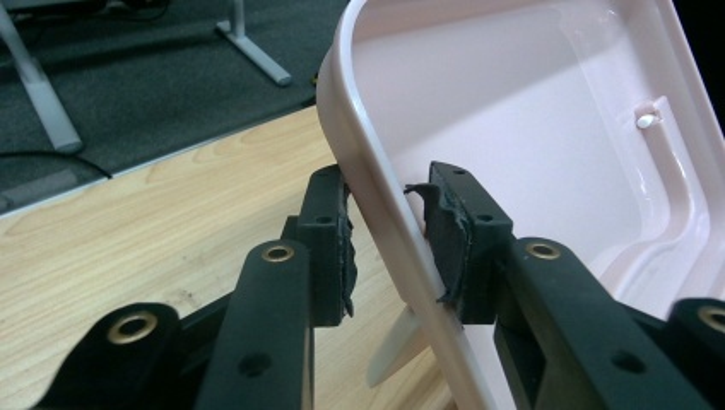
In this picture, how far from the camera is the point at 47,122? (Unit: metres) The point at 47,122 sits 1.115 m from the camera.
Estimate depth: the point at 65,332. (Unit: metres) The point at 65,332 appears at a camera distance of 0.221 m.
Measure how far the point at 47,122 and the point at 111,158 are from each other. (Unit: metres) The distance of the point at 47,122 from the point at 111,158 is about 0.226 m.
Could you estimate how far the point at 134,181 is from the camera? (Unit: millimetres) Relative to the camera, the point at 134,181 sits at a depth of 298 mm.
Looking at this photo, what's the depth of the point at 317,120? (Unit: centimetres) Relative to the camera, the point at 317,120 sits at a depth of 39.2 cm.
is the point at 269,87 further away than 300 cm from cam no
